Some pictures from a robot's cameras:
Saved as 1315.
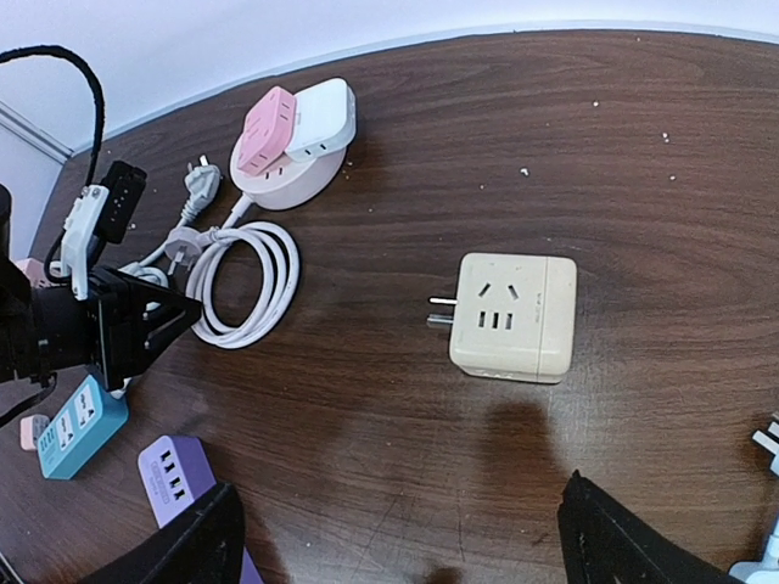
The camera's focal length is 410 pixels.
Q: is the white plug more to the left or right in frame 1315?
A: right
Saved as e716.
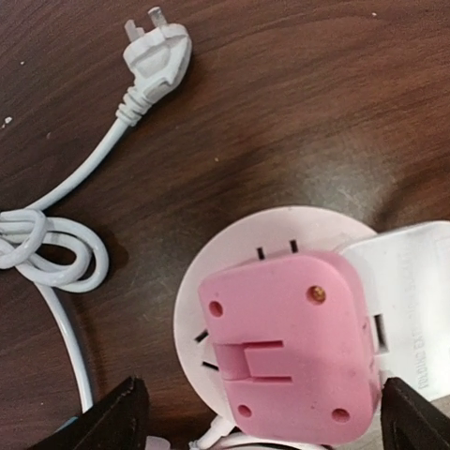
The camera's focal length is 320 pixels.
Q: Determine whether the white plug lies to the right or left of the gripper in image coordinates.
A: left
